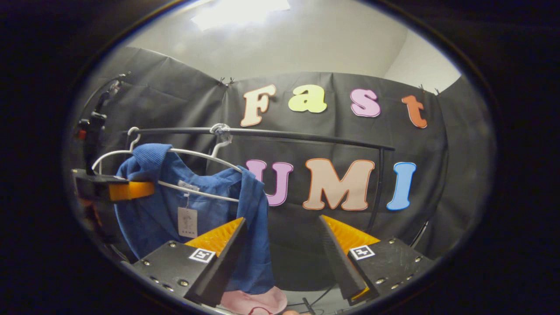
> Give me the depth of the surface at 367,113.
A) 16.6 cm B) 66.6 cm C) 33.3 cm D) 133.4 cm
B)
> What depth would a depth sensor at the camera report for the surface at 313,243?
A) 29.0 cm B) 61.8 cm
B)
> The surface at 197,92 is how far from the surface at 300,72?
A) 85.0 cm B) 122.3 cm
A)
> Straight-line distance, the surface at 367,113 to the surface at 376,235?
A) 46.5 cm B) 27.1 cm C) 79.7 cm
C)
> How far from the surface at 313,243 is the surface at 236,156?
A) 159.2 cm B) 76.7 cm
B)
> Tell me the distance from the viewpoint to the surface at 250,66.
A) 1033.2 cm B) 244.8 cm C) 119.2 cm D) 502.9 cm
C)
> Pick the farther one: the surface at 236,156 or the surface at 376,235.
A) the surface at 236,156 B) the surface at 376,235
A)
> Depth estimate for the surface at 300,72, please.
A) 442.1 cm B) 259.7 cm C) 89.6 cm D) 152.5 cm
C)
